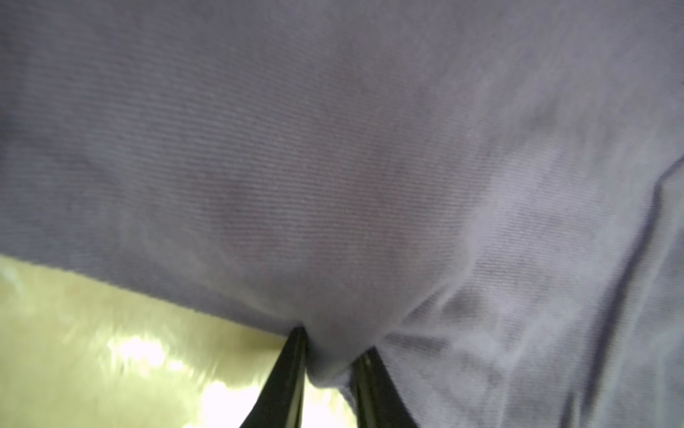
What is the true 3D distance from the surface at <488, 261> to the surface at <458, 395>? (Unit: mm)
Somewhere around 56 mm.
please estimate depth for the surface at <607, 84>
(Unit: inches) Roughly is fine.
Its depth is about 4 in.
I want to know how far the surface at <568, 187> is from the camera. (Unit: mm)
Somewhere near 95 mm.
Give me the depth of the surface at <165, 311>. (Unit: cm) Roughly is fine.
The depth is 9 cm.
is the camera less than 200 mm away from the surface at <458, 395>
yes
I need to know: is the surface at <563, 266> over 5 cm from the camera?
yes
